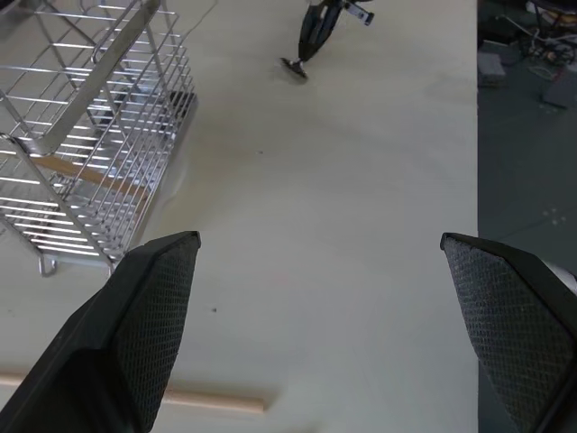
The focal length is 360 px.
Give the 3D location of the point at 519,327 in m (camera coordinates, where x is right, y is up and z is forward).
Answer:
(0.045, -0.021, 0.069)

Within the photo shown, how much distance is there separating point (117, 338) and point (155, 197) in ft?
0.915

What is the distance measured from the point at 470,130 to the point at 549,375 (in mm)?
379

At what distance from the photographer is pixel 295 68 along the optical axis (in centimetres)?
42.1

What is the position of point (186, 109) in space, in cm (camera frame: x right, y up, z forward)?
(-10.5, 11.2, 36.4)

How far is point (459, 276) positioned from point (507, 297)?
0.022 m

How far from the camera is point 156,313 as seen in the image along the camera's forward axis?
0.071 meters

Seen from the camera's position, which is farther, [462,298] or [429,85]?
[429,85]

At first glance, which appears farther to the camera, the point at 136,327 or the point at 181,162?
the point at 181,162

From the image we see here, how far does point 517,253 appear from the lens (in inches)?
3.03

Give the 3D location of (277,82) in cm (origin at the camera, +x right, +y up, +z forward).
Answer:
(-1.3, 16.0, 41.9)

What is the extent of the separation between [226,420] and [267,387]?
0.031m

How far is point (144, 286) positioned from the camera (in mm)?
67

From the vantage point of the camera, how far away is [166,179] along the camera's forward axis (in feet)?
1.086

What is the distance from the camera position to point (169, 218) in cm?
30.5

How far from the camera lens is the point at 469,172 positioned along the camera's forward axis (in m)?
0.346

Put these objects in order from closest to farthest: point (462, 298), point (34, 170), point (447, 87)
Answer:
point (462, 298), point (34, 170), point (447, 87)

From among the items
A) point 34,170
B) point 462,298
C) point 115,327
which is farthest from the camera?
point 34,170

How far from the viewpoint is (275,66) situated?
437 millimetres

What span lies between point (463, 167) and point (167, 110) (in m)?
0.293

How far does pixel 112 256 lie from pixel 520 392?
0.886 feet

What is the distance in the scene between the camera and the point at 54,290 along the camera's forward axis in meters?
0.265
